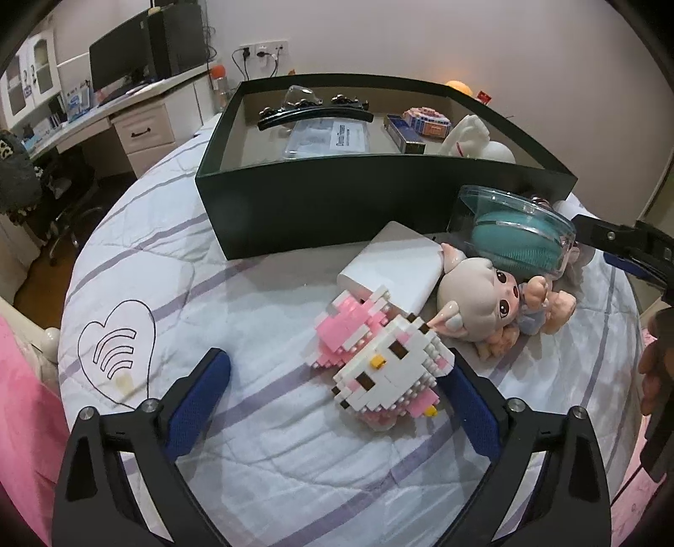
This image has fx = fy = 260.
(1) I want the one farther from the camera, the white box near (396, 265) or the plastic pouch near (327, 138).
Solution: Of the white box near (396, 265) and the plastic pouch near (327, 138), the one farther from the camera is the plastic pouch.
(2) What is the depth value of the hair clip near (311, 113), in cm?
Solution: Measured from the camera, the hair clip near (311, 113) is 17.3 centimeters away.
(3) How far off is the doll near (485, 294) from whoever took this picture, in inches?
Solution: The doll near (485, 294) has a depth from the camera of 3.6 inches.
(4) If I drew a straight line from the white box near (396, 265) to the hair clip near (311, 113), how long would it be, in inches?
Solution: The real-world distance between the white box near (396, 265) and the hair clip near (311, 113) is approximately 5.6 inches.
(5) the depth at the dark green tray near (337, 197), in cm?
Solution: From the lens, the dark green tray near (337, 197) is about 11.8 centimeters away.
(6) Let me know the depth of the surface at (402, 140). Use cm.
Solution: The camera sees the surface at (402, 140) at a depth of 20.5 centimeters.
